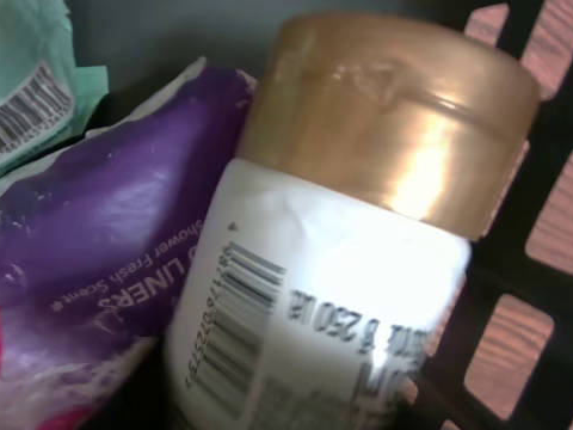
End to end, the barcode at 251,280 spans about 2.6 centimeters.
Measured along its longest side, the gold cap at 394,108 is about 4.5 centimeters.
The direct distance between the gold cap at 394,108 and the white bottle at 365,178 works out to 1.1 centimeters.
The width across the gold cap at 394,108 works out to 2.8 centimeters.
